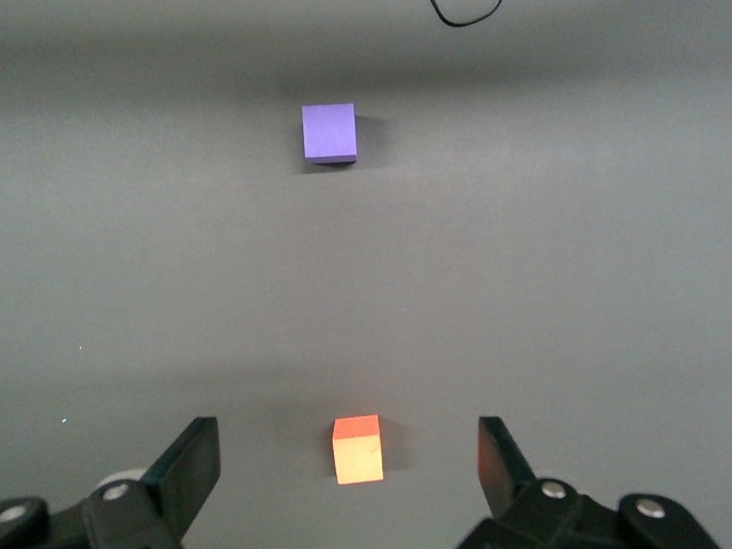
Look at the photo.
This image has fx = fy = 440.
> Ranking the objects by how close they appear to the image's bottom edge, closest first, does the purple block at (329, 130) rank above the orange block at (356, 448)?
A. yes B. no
B
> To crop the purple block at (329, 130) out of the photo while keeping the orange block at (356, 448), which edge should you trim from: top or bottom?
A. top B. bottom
A
